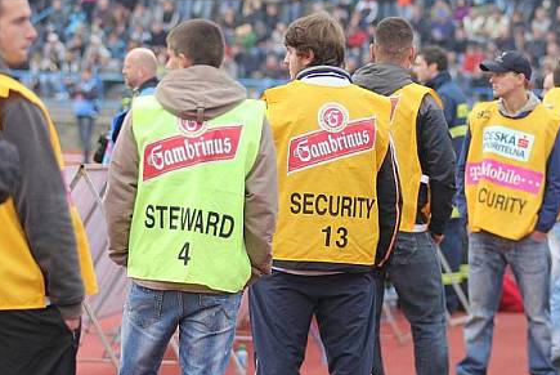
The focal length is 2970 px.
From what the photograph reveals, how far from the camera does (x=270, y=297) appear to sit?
13.1 meters

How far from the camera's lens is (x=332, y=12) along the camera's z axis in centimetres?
5993

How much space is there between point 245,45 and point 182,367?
153ft

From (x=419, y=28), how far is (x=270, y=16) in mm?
3861

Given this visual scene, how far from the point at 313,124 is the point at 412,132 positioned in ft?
7.64

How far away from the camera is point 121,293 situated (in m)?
18.7

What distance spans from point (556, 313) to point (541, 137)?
2.39 m

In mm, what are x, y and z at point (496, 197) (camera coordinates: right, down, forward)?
(1264, 60, 17344)

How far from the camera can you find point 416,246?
1545 centimetres

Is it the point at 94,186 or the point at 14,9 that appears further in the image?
the point at 94,186

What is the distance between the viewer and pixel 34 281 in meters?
8.91

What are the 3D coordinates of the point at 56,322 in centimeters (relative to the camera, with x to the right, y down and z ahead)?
(-68, 41, 901)

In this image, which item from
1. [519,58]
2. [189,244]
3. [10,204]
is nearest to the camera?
[10,204]

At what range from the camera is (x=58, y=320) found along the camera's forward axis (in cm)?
900

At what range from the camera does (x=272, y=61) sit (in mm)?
56820

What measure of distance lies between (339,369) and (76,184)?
4.20 m

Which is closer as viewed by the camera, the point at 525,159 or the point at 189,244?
the point at 189,244

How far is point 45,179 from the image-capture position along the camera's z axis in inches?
343

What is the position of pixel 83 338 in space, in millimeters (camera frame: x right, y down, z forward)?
(-1426, 1090, 21459)

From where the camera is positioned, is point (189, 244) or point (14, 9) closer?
point (14, 9)

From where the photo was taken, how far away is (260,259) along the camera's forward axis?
1152 centimetres

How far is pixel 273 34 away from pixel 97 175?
137 ft

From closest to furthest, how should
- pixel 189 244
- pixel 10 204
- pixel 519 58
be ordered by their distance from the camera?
1. pixel 10 204
2. pixel 189 244
3. pixel 519 58
